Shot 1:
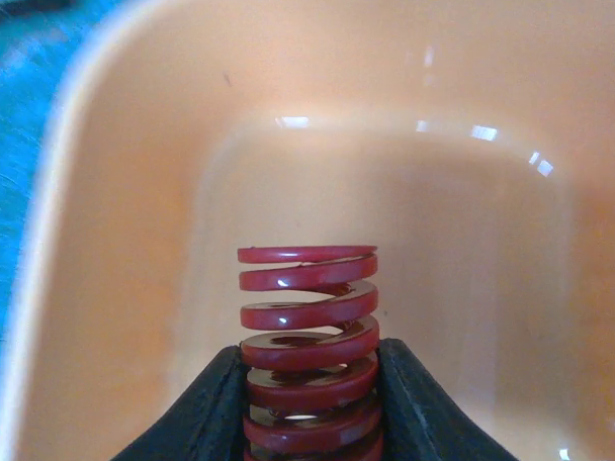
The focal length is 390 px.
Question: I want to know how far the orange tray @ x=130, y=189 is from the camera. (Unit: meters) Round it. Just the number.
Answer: 0.11

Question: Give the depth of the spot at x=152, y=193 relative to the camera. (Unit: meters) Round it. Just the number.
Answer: 0.12

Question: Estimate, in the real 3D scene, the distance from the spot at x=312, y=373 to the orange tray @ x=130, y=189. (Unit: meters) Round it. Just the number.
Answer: 0.07

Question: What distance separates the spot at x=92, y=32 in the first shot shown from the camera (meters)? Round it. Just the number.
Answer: 0.16

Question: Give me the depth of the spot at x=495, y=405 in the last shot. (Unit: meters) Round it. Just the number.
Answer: 0.13

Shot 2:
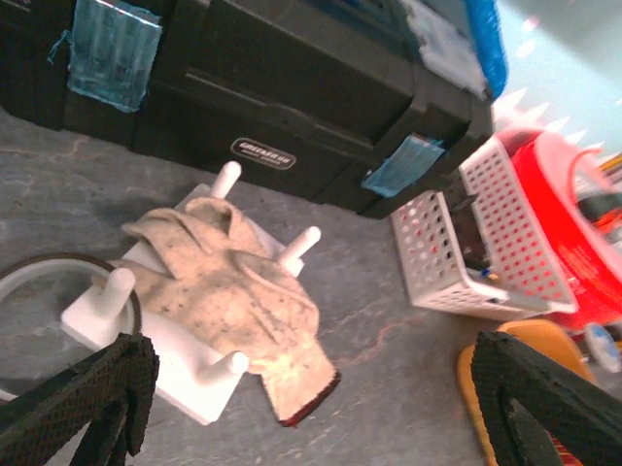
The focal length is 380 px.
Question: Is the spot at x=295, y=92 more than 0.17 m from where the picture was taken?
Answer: Yes

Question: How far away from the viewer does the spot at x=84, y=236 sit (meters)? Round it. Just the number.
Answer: 0.28

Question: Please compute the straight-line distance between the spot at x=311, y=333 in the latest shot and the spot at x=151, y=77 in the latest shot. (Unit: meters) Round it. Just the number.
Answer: 0.24

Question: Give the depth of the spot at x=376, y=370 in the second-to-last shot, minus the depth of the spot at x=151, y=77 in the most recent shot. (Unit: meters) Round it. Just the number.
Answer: -0.19

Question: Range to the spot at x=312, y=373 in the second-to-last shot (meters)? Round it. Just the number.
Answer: 0.08

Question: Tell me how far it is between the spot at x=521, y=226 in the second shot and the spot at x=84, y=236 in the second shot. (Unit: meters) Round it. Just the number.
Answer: 0.53

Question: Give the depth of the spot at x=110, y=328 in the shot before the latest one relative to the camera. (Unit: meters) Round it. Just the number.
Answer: 0.11

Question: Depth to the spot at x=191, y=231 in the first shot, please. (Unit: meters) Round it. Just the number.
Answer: 0.14

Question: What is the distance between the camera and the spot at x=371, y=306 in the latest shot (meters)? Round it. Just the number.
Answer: 0.40

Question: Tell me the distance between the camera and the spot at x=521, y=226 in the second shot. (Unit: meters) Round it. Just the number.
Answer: 0.54

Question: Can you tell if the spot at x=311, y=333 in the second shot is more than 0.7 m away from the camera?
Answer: No

